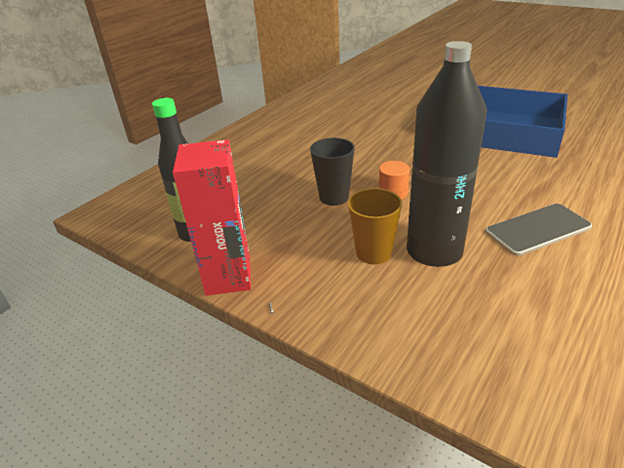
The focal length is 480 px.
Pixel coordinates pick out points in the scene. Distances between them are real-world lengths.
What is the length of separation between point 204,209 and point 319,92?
0.809 metres

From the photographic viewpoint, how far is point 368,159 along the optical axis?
1.006 meters

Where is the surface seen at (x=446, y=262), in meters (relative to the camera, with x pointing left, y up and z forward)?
(-0.201, -0.043, 0.722)

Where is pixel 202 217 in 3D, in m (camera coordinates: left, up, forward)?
(0.141, 0.021, 0.626)

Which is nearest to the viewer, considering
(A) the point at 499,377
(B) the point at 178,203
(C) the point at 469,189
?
(A) the point at 499,377

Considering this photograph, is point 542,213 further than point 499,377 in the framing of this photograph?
Yes

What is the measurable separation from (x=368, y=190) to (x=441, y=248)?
13.8 cm

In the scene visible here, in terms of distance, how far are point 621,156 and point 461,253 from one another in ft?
1.592

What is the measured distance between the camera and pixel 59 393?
1.393 metres

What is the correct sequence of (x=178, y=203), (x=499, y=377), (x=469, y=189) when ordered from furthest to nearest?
(x=178, y=203) > (x=469, y=189) > (x=499, y=377)

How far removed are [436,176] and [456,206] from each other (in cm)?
5.6

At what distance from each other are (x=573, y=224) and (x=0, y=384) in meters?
1.552

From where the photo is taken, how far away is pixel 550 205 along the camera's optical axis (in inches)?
32.36

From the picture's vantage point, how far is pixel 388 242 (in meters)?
0.714

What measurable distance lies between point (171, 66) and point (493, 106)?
2065 millimetres

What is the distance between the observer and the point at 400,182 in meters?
0.854

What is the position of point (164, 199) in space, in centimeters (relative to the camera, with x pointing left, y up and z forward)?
(28.1, 6.6, 92.7)

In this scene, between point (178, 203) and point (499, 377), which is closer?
point (499, 377)

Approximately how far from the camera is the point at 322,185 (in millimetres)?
853

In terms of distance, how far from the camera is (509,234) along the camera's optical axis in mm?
765

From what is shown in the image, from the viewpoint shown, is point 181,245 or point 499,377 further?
point 181,245

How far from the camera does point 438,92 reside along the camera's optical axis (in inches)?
23.30

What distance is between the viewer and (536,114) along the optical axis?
1116 mm
